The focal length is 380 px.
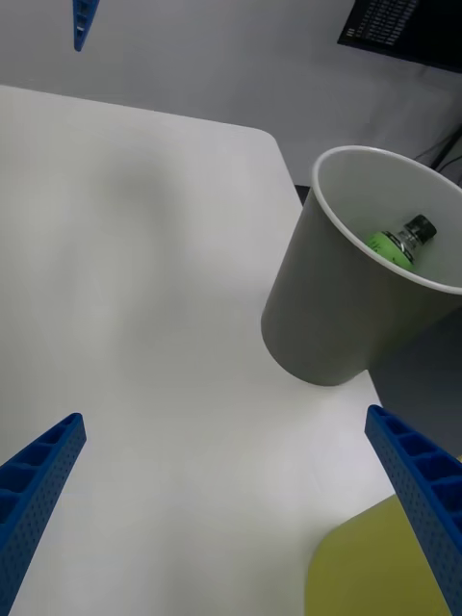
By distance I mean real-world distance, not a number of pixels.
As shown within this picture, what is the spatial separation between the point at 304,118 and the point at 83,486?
1.873 m

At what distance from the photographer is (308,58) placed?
5.167 feet

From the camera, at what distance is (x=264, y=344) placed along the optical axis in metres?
0.510

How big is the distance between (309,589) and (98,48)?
1.728m

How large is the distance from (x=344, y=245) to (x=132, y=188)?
17.06 inches

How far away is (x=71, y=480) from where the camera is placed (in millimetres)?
357

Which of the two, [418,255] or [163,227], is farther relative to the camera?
[163,227]

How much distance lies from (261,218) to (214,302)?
22.1 cm

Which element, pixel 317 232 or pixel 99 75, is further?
pixel 99 75

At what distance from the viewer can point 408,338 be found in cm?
38.7

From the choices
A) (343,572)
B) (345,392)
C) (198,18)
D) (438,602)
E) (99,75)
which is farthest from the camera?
(99,75)

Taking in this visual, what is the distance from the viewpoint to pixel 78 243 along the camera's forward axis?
531mm

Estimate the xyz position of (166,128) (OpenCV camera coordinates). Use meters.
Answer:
(-0.124, -0.377, 0.775)

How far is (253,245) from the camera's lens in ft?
2.045

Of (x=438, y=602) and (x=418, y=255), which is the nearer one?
(x=438, y=602)

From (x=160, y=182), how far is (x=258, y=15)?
47.00 inches

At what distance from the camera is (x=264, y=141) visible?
84.4cm

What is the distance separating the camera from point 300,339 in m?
0.437

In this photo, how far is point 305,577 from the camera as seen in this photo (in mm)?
359

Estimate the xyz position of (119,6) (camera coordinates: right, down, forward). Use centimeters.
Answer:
(-37.7, -107.4, 131.6)

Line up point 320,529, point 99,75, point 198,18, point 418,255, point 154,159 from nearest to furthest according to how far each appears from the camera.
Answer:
point 320,529
point 418,255
point 154,159
point 198,18
point 99,75

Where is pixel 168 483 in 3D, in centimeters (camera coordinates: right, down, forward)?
(-5.8, 17.3, 37.8)

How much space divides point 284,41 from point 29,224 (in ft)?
4.804
